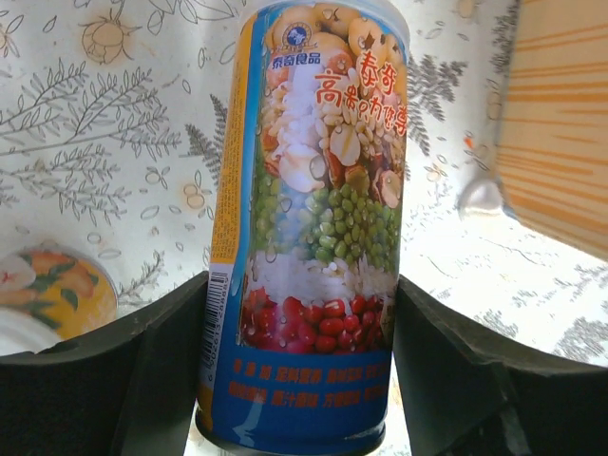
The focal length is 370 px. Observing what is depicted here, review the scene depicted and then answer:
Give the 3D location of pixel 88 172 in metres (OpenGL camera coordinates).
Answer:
(-0.108, 0.030, -0.182)

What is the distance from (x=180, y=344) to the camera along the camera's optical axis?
10.1 centimetres

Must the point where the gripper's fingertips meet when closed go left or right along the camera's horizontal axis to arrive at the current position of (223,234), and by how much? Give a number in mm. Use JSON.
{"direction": "left", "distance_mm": 22}

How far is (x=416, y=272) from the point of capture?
0.794 feet

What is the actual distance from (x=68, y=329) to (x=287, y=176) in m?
0.113

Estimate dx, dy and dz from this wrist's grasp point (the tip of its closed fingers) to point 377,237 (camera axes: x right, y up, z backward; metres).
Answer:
(0.026, 0.017, 0.036)

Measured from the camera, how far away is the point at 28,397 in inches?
1.99

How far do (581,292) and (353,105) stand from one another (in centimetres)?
27.3

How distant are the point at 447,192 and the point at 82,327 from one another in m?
0.207

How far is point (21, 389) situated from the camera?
49 mm

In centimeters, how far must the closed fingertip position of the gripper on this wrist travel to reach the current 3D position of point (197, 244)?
8.0

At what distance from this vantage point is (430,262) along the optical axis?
242mm

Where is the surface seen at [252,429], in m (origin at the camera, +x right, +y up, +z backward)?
(-0.014, -0.052, -0.096)

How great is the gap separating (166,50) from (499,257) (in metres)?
0.238

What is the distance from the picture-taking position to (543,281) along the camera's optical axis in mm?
269

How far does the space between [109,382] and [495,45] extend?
0.782ft

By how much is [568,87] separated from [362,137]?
125 mm

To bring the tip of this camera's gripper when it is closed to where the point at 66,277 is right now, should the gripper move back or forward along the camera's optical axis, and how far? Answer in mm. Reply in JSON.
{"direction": "forward", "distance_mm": 19}

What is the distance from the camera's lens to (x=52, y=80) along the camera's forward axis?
16.6cm

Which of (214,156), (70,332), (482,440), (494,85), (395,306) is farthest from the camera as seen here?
(494,85)

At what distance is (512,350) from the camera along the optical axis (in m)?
0.072

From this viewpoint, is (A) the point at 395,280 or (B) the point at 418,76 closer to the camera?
(A) the point at 395,280

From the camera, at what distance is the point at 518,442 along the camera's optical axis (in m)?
0.056

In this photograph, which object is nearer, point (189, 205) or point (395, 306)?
point (395, 306)

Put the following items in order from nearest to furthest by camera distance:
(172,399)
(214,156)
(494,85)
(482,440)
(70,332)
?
(482,440) → (172,399) → (70,332) → (214,156) → (494,85)

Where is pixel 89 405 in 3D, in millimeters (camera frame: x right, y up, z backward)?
(-36, -29, -61)

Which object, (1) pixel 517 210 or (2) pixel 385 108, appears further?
(1) pixel 517 210
